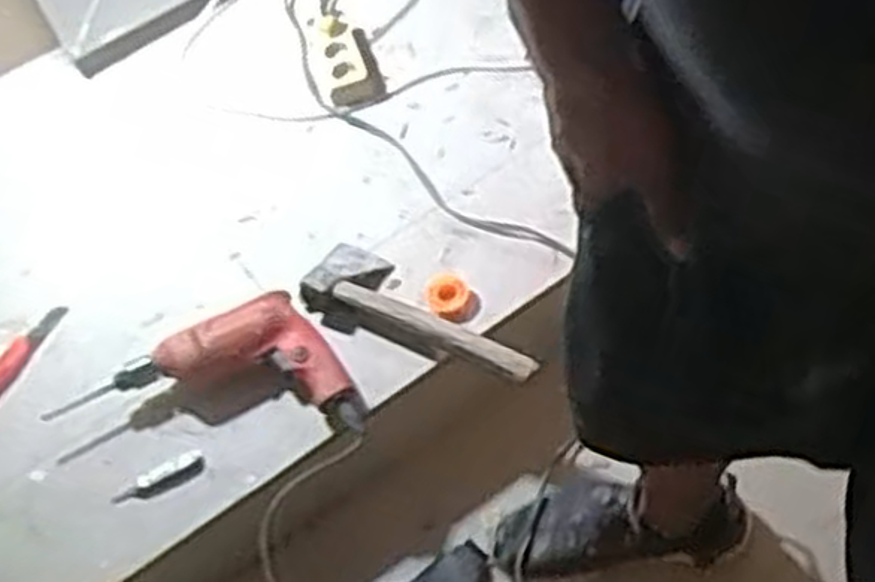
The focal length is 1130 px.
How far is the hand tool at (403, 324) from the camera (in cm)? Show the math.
Edge pixels: (299, 286), (538, 368)
True size across the line of sight ≈ 29.6 cm
Size in pixels = √((538 − 299)² + (368 − 286)²) = 253 px
Depth = focal length × true size / size in pixels = 1130 × 29.6 / 253 = 132.2 cm
